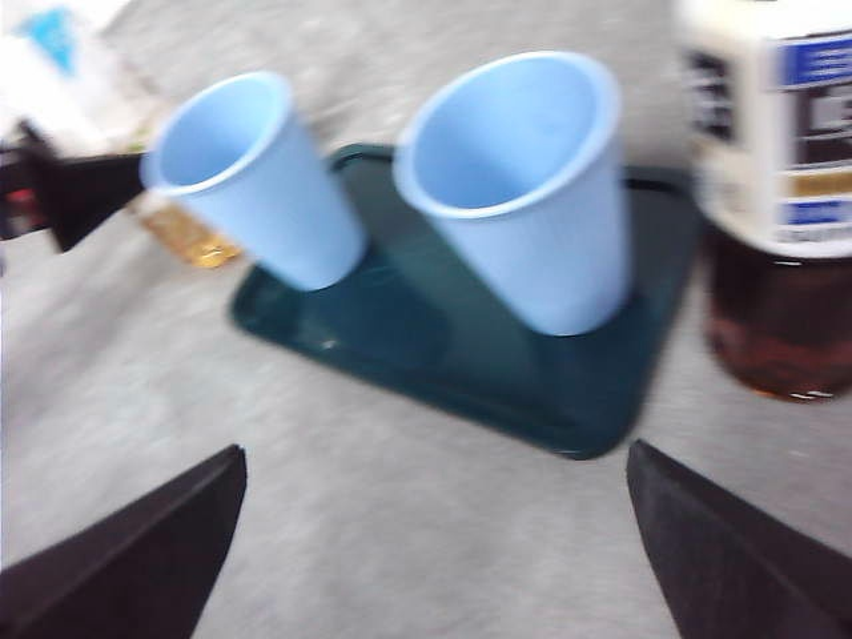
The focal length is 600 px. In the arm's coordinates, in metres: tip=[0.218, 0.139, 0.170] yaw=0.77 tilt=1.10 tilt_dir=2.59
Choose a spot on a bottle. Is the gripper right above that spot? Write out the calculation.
Bottle: at (767, 63)
Spot straight below the gripper: (604, 616)
Gap right in the image ≈ 0.082 m
Gap up in the image ≈ 0.066 m
Image right, in the arm's axes = (cos(yaw), sin(yaw)) = (cos(0.77), sin(0.77)) = (0.718, 0.696)
Image up, in the arm's axes = (-sin(yaw), cos(yaw)) = (-0.696, 0.718)
Move = gap right × image right + gap up × image up = 0.082 × (0.718, 0.696) + 0.066 × (-0.696, 0.718) = (0.013, 0.104) m
Goal = tip + move = (0.218, 0.139) + (0.013, 0.104) = (0.231, 0.243) m
Distance to move = √(0.013² + 0.104²) = 0.105 m
Lined up (within 0.02 m)? 0.105 ≥ 0.02, so no
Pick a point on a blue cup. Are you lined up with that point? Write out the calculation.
Blue cup: at (208, 152)
Spot straight below the gripper: (604, 616)
Gap right in the image ≈ -0.158 m
Gap up in the image ≈ 0.230 m
Image right, in the arm's axes = (cos(yaw), sin(yaw)) = (cos(0.77), sin(0.77)) = (0.718, 0.696)
Image up, in the arm's axes = (-sin(yaw), cos(yaw)) = (-0.696, 0.718)
Move = gap right × image right + gap up × image up = -0.158 × (0.718, 0.696) + 0.230 × (-0.696, 0.718) = (-0.274, 0.055) m
Goal = tip + move = (0.218, 0.139) + (-0.274, 0.055) = (-0.056, 0.194) m
Distance to move = √((-0.274)² + 0.055²) = 0.279 m
Lined up (within 0.02 m)? 0.279 ≥ 0.02, so no
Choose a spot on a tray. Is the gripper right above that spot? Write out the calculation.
Tray: at (413, 325)
Spot straight below the gripper: (604, 616)
Gap right in the image ≈ -0.076 m
Gap up in the image ≈ 0.150 m
Image right, in the arm's axes = (cos(yaw), sin(yaw)) = (cos(0.77), sin(0.77)) = (0.718, 0.696)
Image up, in the arm's axes = (-sin(yaw), cos(yaw)) = (-0.696, 0.718)
Move = gap right × image right + gap up × image up = -0.076 × (0.718, 0.696) + 0.150 × (-0.696, 0.718) = (-0.159, 0.055) m
Goal = tip + move = (0.218, 0.139) + (-0.159, 0.055) = (0.059, 0.194) m
Distance to move = √((-0.159)² + 0.055²) = 0.168 m
Lined up (within 0.02 m)? 0.168 ≥ 0.02, so no
